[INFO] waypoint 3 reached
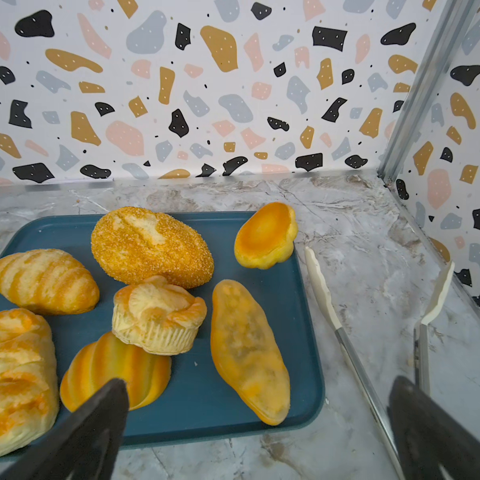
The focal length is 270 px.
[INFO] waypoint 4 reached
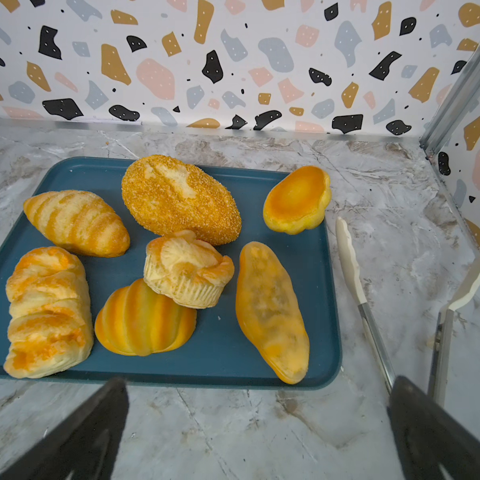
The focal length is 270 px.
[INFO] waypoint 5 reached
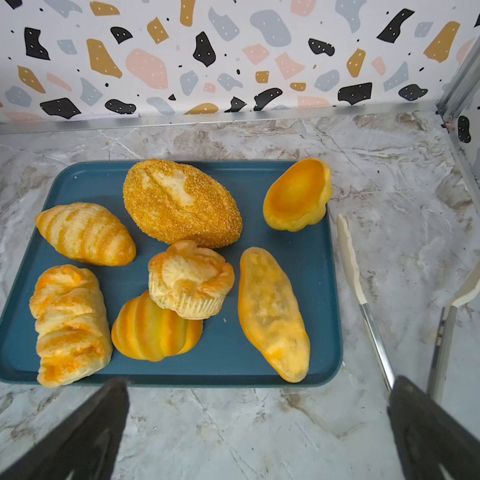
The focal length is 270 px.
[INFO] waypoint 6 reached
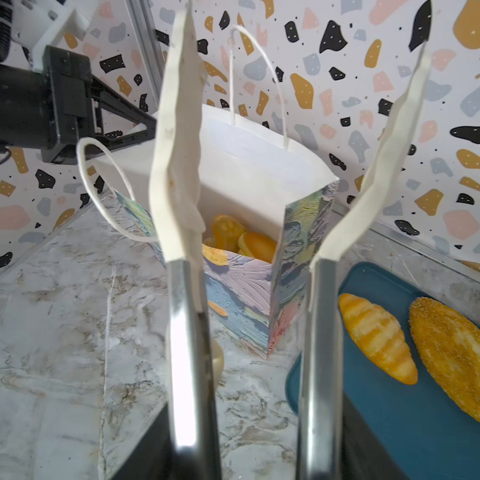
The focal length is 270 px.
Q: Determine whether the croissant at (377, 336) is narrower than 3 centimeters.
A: No.
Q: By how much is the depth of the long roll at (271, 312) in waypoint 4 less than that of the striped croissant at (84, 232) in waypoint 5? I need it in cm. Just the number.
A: 4.7
